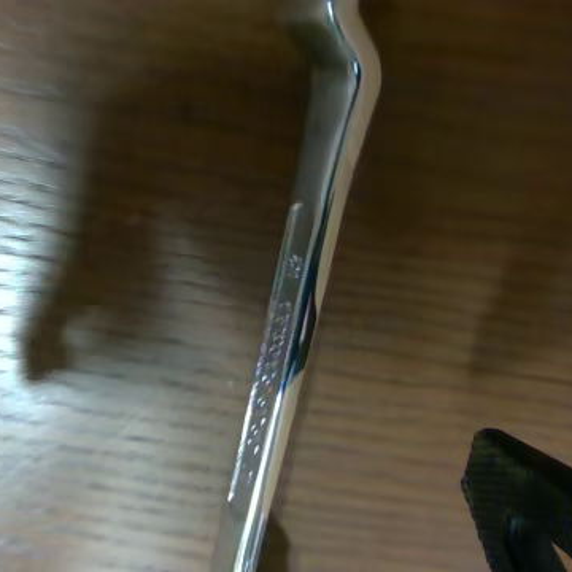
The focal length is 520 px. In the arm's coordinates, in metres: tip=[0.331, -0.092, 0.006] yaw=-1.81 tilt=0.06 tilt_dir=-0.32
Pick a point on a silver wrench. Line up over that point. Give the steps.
Silver wrench: at (316, 197)
Spot straight below the gripper: (213, 405)
Error right in the picture ≈ 0.019 m
Error up in the picture ≈ 0.047 m
Picture right, in the arm's axes = (cos(yaw), sin(yaw)) = (cos(-1.81), sin(-1.81)) = (-0.237, -0.972)
Picture up, in the arm's axes = (-sin(yaw), cos(yaw)) = (0.972, -0.237)
Move = error right × picture right + error up × picture up = 0.019 × (-0.237, -0.972) + 0.047 × (0.972, -0.237) = (0.041, -0.030) m
New position = tip + move = (0.331, -0.092) + (0.041, -0.030) = (0.372, -0.122) m
Distance to move = √(0.041² + (-0.030)²) = 0.051 m
Lined up before moving (within 0.02 m)? 0.051 ≥ 0.02, so no
